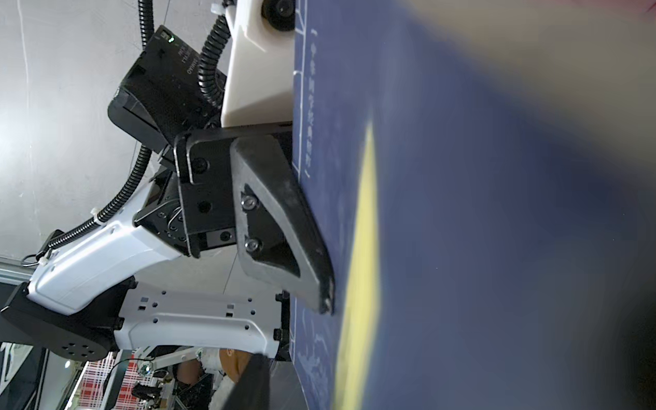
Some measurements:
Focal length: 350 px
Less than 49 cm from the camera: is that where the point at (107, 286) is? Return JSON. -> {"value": true}
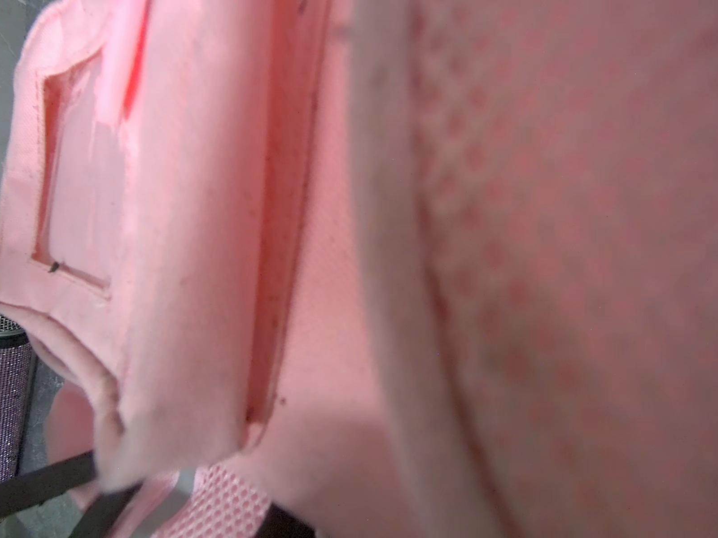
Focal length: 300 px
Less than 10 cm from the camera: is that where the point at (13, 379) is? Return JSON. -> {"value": false}
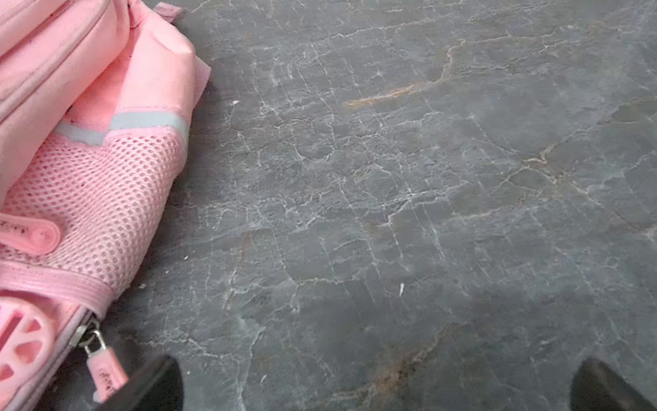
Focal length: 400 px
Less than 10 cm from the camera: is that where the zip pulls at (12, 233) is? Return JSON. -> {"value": false}
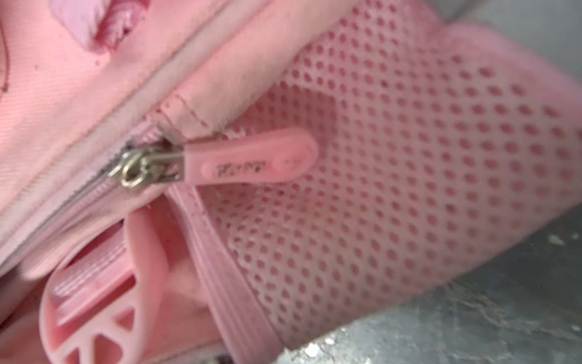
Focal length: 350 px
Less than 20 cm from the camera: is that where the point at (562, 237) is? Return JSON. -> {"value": true}
